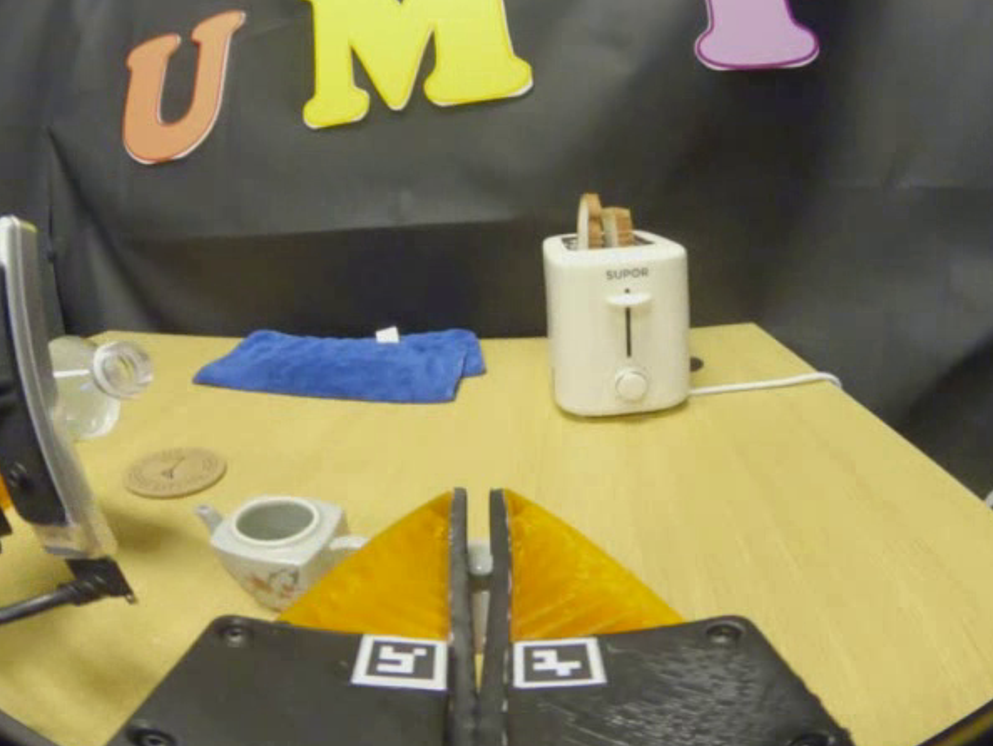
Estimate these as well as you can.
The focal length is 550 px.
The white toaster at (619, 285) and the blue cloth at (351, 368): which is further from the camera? My answer is the blue cloth.
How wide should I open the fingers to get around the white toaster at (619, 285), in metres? Roughly 0.12 m.
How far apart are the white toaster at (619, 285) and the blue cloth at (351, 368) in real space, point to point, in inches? approx 13 in
